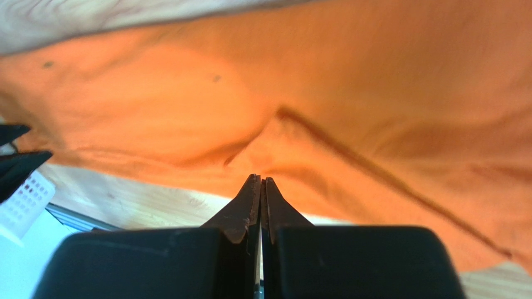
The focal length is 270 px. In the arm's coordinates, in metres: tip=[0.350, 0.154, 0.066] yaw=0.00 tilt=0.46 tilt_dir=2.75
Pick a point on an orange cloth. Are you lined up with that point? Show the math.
Orange cloth: pixel (189, 92)
Going straight down, the gripper lands at: (282, 145)
Gap right in the image: about -0.070 m
Gap up in the image: about 0.021 m
Image right, in the arm's axes = (cos(yaw), sin(yaw)) = (cos(0.00), sin(0.00)) = (1.000, 0.000)
Image up, in the arm's axes = (-sin(yaw), cos(yaw)) = (0.000, 1.000)
Move = gap right * image right + gap up * image up = -0.070 * (1.000, 0.000) + 0.021 * (0.000, 1.000) = (-0.070, 0.021) m
Goal = tip + move = (0.350, 0.154) + (-0.070, 0.021) = (0.280, 0.175) m
Length of the move = sqrt((-0.070)^2 + 0.021^2) = 0.073 m
Lined up (within 0.02 m)? 0.073 >= 0.02, so no
